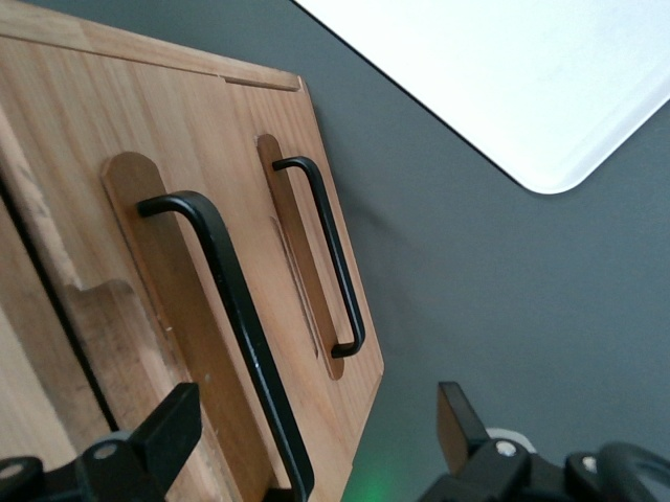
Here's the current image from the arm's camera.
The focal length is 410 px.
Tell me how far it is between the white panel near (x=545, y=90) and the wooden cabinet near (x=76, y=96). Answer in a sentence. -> The white panel near (x=545, y=90) and the wooden cabinet near (x=76, y=96) sit about 35.0 cm from each other.
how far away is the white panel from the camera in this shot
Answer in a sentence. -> The estimated depth of the white panel from the camera is 34.7 cm.
